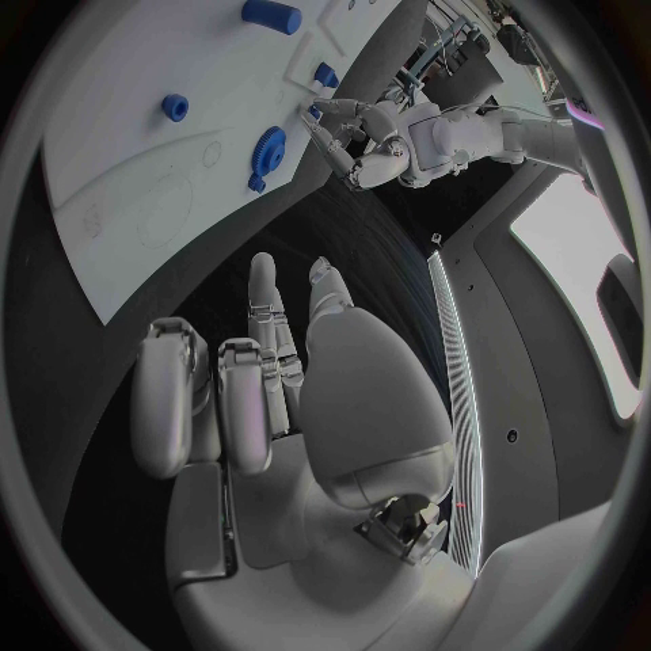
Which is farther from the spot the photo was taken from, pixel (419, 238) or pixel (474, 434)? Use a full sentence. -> In this photo, of pixel (419, 238) and pixel (474, 434), the more distant one is pixel (419, 238).
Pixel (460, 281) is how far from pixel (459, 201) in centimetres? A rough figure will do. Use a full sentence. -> Pixel (459, 201) and pixel (460, 281) sit about 91 cm from each other.
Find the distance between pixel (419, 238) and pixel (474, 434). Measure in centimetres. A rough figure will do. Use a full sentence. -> As the crow flies, pixel (419, 238) to pixel (474, 434) is 216 cm.
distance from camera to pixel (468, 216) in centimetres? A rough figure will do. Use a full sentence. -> Measured from the camera, pixel (468, 216) is 185 cm away.
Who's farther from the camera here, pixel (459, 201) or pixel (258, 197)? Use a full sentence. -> Seen from the camera, of pixel (459, 201) and pixel (258, 197) the further one is pixel (459, 201).
